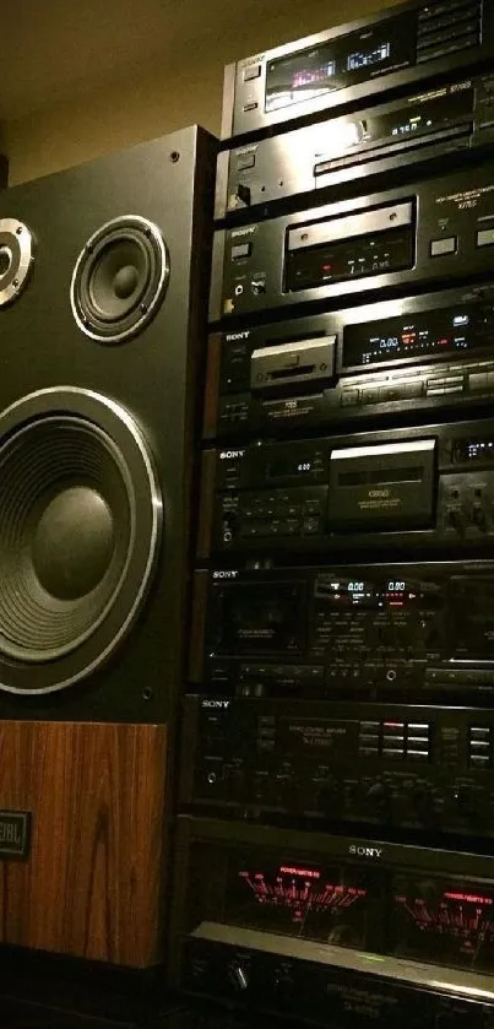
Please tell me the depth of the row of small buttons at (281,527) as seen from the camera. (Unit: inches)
64.8 inches
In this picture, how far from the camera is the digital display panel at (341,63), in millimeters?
1723 millimeters
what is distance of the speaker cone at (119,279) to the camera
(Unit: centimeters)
181.8 centimeters
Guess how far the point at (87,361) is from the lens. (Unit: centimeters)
179.7 centimeters
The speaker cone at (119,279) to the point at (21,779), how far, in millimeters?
542 millimeters
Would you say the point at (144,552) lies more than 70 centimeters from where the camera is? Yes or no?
yes
